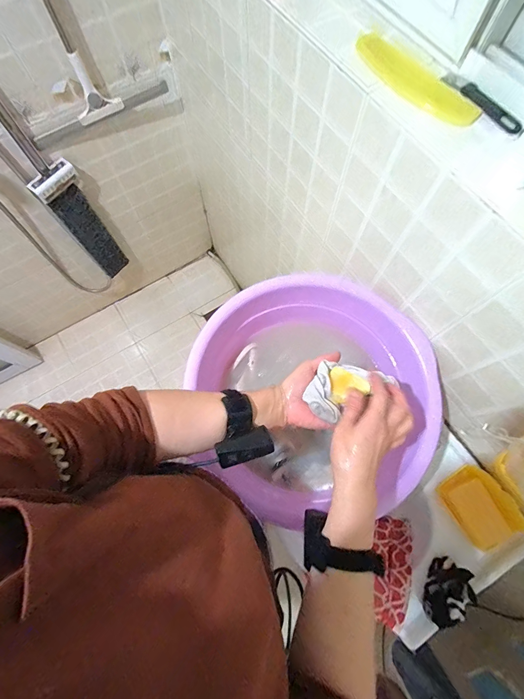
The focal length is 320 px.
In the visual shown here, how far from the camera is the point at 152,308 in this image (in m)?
1.507

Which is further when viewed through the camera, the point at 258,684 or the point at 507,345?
the point at 507,345

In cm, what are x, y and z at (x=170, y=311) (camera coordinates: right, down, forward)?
(-42.6, -18.0, 151.1)

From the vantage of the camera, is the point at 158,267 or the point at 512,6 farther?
the point at 158,267

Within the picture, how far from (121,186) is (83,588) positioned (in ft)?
3.846

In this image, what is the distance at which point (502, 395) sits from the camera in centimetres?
50.4

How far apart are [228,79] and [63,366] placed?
4.108ft

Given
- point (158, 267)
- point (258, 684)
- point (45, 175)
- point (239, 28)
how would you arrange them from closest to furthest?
point (258, 684) < point (239, 28) < point (45, 175) < point (158, 267)

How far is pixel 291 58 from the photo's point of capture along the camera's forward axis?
50.1 centimetres

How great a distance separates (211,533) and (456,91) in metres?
0.611

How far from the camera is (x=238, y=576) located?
0.963ft

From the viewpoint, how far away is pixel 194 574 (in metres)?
0.272

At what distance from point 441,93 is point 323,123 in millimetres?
170

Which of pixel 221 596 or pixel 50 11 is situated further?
pixel 50 11

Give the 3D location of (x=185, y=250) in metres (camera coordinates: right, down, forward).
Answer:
(-0.348, -0.453, 1.477)

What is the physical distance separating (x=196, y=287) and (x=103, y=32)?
0.910m

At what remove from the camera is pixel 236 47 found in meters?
0.605

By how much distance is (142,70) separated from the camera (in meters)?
0.832

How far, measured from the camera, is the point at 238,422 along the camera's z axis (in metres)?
0.424

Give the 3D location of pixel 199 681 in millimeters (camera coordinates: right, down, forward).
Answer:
(-41, 219, 214)

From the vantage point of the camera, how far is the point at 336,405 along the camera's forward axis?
1.512ft

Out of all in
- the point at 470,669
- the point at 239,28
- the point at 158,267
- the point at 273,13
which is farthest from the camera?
the point at 158,267

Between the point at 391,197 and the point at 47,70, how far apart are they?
0.834 meters
